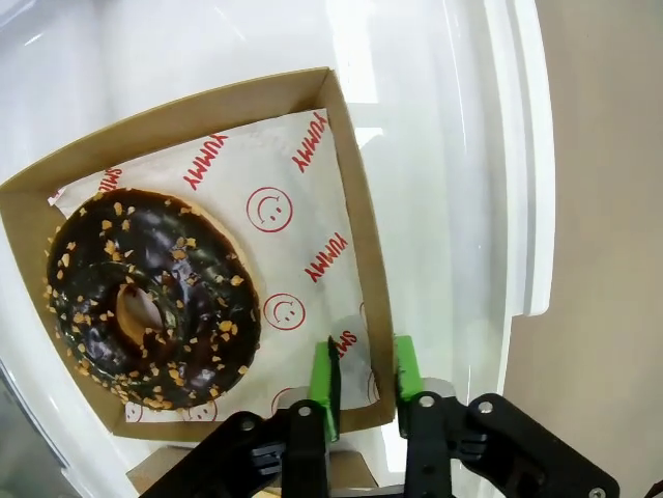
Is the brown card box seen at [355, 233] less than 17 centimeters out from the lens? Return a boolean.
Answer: true
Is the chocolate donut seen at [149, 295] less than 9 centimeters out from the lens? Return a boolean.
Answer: false
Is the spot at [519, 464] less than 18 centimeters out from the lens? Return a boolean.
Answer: true
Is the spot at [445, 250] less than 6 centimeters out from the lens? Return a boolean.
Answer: false
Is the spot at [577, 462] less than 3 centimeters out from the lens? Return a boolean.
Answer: false
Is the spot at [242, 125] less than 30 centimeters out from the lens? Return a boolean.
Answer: true
